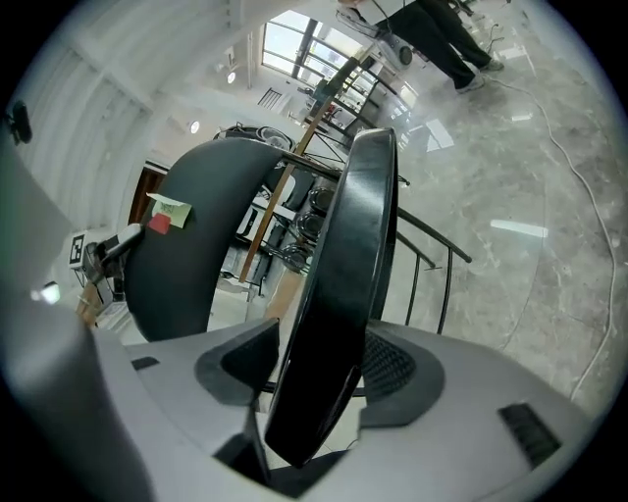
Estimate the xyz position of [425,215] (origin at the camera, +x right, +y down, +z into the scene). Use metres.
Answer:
(0.623, -0.179, 0.714)

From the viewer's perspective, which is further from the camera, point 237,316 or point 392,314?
point 237,316

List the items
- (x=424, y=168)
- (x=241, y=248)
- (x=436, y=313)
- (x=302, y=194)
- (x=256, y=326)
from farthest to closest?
(x=241, y=248) → (x=302, y=194) → (x=424, y=168) → (x=436, y=313) → (x=256, y=326)

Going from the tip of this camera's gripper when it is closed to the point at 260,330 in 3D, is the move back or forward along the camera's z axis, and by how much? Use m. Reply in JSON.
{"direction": "back", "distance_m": 0.028}

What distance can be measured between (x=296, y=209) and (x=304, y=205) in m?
0.14

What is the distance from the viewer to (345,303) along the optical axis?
92mm

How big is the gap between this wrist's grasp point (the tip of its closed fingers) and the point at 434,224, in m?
0.85

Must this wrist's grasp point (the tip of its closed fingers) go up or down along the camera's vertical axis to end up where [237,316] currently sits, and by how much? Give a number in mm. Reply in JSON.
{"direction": "down", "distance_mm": 1666}

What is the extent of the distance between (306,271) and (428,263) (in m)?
1.23

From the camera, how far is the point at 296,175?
200.5 cm

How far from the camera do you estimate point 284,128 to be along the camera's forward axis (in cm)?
143.8

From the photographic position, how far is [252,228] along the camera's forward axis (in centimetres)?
242.4

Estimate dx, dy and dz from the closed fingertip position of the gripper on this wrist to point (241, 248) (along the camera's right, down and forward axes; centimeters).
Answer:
(-135.7, -2.3, 250.6)

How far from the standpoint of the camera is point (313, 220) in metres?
1.55

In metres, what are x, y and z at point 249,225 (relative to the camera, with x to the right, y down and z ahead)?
(-1.109, -0.376, 2.398)

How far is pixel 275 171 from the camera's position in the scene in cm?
64.6

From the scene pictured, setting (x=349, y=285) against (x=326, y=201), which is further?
(x=326, y=201)

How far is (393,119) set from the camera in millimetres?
1321

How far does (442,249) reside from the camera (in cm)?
57.3

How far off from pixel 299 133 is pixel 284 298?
82.33 inches

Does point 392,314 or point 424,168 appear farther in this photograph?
point 424,168

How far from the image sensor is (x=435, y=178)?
70.6cm

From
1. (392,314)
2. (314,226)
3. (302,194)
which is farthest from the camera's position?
(302,194)

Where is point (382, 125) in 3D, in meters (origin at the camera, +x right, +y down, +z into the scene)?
(0.890, -1.613, 1.529)

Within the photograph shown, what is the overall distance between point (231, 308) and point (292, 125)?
3999mm

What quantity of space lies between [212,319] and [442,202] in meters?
4.13

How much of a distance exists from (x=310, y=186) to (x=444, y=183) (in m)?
1.74
